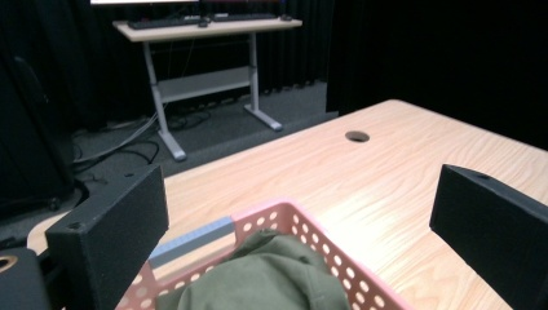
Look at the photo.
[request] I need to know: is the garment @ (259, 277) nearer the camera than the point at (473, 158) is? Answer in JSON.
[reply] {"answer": true}
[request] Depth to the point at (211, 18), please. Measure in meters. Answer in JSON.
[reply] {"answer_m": 1.79}
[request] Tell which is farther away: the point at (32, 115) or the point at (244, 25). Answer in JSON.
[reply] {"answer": "point at (244, 25)"}
